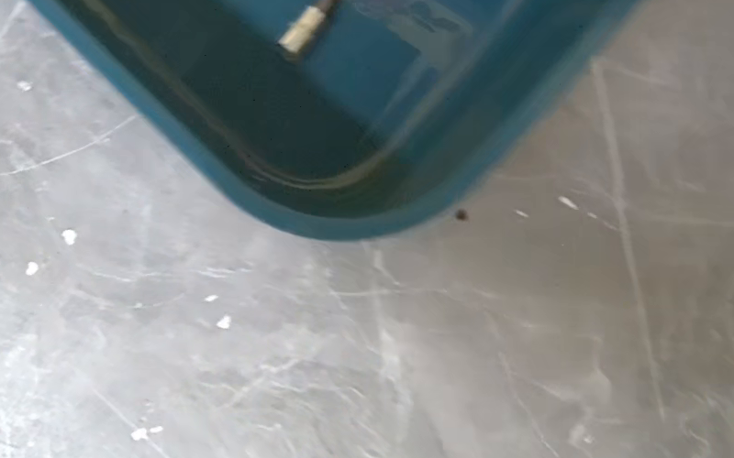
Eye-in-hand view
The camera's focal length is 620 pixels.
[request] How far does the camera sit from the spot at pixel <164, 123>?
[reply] ~15.7cm
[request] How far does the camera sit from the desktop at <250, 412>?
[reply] ~23.0cm
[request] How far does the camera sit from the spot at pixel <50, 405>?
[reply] ~21.1cm
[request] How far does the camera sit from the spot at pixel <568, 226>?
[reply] ~25.8cm
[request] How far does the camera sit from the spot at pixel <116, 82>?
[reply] ~15.4cm
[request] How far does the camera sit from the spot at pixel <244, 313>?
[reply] ~22.9cm
